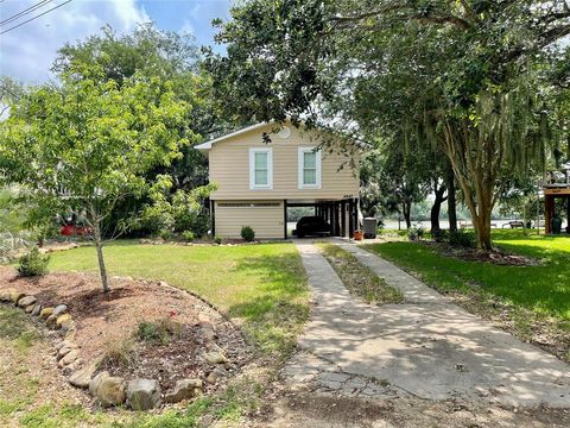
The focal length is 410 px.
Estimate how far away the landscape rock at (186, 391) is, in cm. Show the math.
Edge pixels: (165, 395), (203, 383)
True span ≈ 37.9 cm
Span in pixels = √((203 − 165)² + (395 − 383)²) = 40 px
Depth = focal length × true span ÷ span in pixels = 410 × 37.9 ÷ 40 = 388.5 cm
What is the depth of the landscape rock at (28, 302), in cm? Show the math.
Edge pixels: (18, 305), (35, 297)
True span ≈ 35.1 cm
Span in pixels = √((35 − 18)² + (305 − 297)²) = 19 px
Depth = focal length × true span ÷ span in pixels = 410 × 35.1 ÷ 19 = 757.4 cm
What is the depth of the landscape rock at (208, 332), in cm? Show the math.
Edge pixels: (208, 322), (208, 340)
True span ≈ 23.4 cm
Span in pixels = 340 − 322 = 18 px
Depth = focal length × true span ÷ span in pixels = 410 × 23.4 ÷ 18 = 533.0 cm
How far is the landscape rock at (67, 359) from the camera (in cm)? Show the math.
Edge pixels: (58, 365), (79, 351)
True span ≈ 30.4 cm
Span in pixels = √((79 − 58)² + (365 − 351)²) = 25 px
Depth = focal length × true span ÷ span in pixels = 410 × 30.4 ÷ 25 = 498.6 cm
